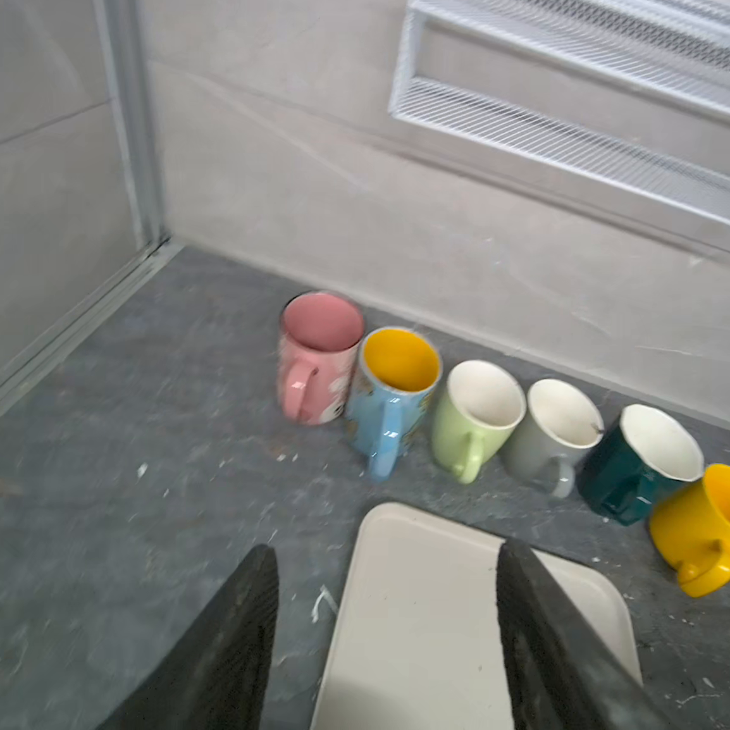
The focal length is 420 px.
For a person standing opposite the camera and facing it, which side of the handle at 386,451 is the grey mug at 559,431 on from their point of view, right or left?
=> left
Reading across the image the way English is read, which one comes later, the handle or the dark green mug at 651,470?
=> the dark green mug
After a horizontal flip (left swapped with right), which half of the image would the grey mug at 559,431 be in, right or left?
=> left
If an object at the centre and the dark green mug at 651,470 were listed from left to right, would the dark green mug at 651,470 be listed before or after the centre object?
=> after
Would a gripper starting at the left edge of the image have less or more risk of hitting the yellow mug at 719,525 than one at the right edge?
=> less
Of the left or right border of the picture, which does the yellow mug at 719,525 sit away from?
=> left
